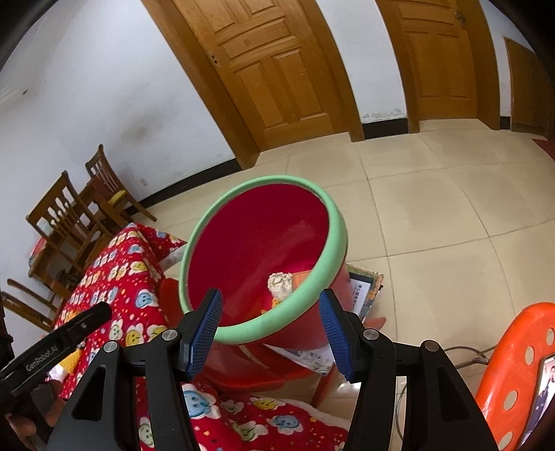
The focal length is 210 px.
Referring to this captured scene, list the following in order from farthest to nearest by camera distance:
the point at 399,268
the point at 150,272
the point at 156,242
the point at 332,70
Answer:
the point at 332,70 > the point at 399,268 > the point at 156,242 > the point at 150,272

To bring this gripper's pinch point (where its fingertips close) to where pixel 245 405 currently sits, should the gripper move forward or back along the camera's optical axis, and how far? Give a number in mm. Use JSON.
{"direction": "forward", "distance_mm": 50}

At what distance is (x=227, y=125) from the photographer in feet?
4.616

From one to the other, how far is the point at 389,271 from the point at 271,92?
57.52 inches

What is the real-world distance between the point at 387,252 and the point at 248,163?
128.7 cm

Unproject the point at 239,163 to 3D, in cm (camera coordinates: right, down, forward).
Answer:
(-27.0, -59.6, 166.3)

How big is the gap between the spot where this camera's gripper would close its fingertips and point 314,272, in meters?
0.068

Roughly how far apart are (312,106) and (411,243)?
49.12 inches

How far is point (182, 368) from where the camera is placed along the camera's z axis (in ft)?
0.197

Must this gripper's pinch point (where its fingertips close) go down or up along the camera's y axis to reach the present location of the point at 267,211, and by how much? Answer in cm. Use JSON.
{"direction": "up", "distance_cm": 8.1}

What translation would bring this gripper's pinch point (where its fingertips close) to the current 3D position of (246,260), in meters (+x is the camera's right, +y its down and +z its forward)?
(-0.052, 0.009, 0.293)

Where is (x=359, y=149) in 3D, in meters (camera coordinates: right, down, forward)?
(0.577, -0.581, 1.259)

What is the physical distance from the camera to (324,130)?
1526 millimetres

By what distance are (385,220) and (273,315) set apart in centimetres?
83.2

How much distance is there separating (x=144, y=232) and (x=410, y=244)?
2.970ft

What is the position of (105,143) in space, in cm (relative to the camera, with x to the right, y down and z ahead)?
(-170.9, -96.0, 155.1)

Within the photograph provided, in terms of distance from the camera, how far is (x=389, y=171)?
101.7cm

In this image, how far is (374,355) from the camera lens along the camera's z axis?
0.061 m

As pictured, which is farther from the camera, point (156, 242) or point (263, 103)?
point (263, 103)

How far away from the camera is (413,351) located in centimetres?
6.3

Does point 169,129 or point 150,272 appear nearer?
point 150,272

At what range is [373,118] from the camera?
117.7 centimetres

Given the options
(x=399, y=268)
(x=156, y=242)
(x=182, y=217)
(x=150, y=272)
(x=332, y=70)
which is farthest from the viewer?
(x=182, y=217)

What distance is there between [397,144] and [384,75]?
479mm

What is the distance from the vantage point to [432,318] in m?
0.509

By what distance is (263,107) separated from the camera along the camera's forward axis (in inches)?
57.94

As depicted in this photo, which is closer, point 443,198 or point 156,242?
point 156,242
